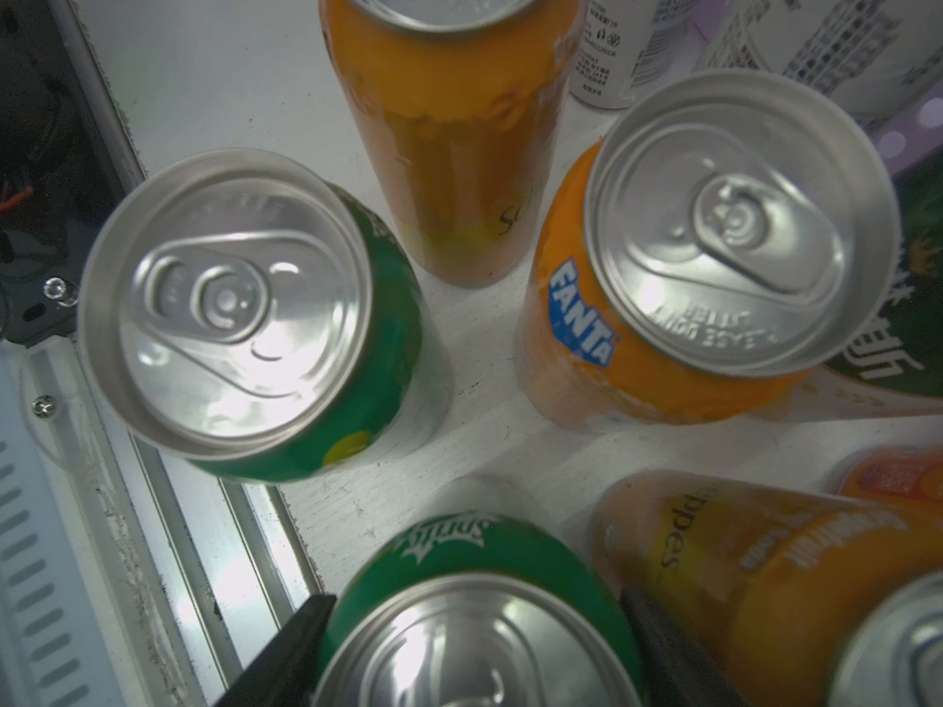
Measured from the fingertips, the green can located at [246, 299] is 0.079 m away.
